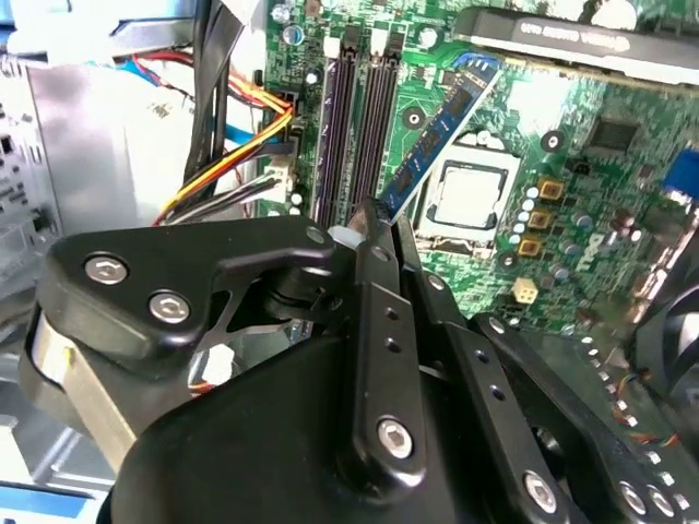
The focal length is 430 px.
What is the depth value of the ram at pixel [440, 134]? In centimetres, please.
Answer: 15.0 centimetres.
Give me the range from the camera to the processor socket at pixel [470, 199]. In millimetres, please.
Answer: About 242 millimetres.
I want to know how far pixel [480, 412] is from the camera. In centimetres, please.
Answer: Maybe 8.0 centimetres.
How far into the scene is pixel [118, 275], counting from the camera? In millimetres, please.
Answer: 77 millimetres or so.
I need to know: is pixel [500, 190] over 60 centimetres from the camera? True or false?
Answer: false
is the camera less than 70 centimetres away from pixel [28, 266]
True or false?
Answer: true
